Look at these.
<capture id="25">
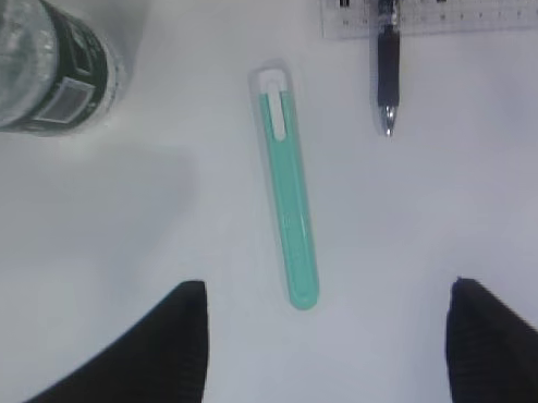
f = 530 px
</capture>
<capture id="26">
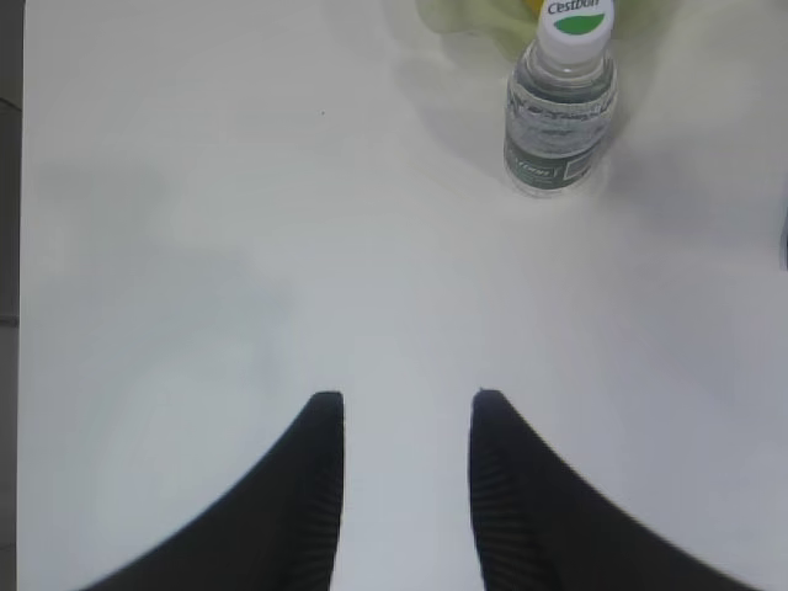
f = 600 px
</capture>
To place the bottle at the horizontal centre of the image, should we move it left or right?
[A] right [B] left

[B]

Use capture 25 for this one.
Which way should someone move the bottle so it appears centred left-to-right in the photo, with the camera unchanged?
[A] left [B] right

[B]

